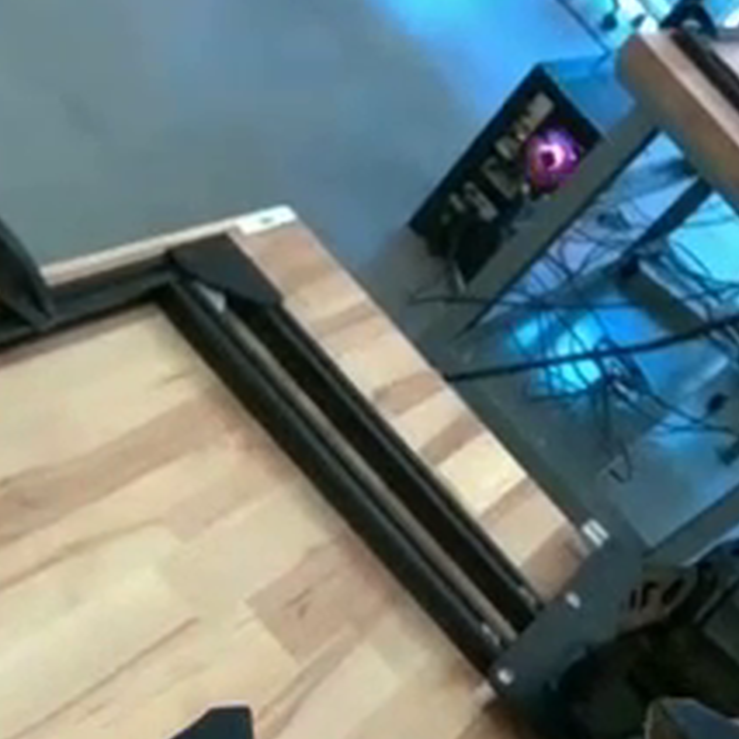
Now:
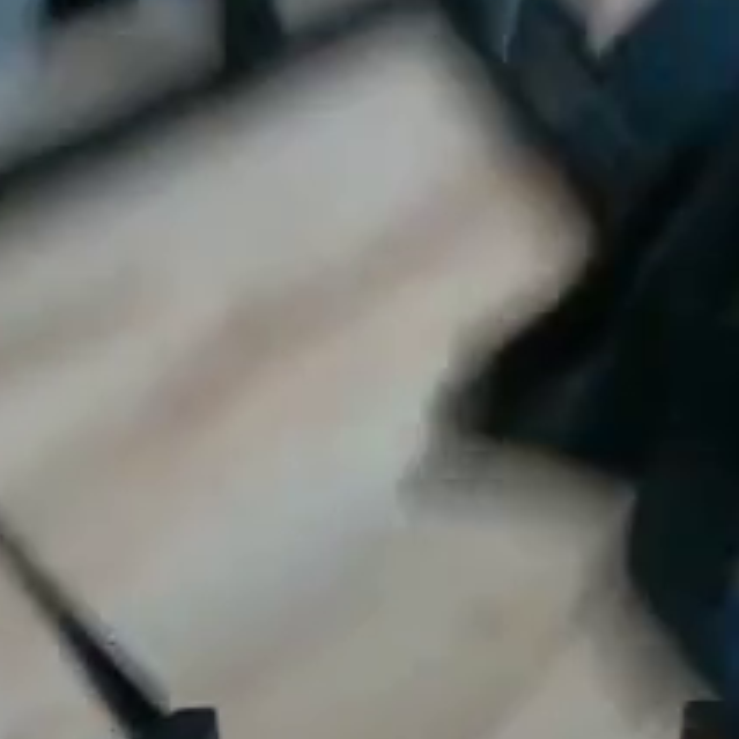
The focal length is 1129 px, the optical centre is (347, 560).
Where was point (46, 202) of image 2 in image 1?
out of view
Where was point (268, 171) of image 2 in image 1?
[29, 396]
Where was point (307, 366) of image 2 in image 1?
[57, 528]
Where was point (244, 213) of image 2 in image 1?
[9, 422]
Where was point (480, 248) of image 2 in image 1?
[198, 457]
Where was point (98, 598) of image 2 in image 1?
out of view
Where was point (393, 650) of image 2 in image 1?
[126, 734]
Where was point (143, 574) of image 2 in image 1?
out of view
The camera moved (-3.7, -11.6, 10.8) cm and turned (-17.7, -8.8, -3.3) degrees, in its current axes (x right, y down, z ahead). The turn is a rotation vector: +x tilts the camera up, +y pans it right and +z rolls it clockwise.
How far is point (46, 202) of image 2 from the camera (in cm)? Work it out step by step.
Same point in image 1: out of view, so can't triangulate
Depth by eye ≈ 38.9 cm
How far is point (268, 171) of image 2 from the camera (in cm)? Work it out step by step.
Same point in image 1: (29, 396)
Lens distortion: small
Corrected for the turn = (29, 396) rotated by (17.7, 8.8, 3.3) degrees = (210, 7)
Parallax in y = 7 - 171 = -164 px
Pixels from centre = 7 - 560 = -553 px
Depth = (focal length · move down - pixels from centre · move ahead) / parallax = (1129 · (-11.6) - (-553) · 10.8) / (-164) = (-13096.4 - (-5972.4)) / (-164) = -7124 / (-164) = 43.4 cm
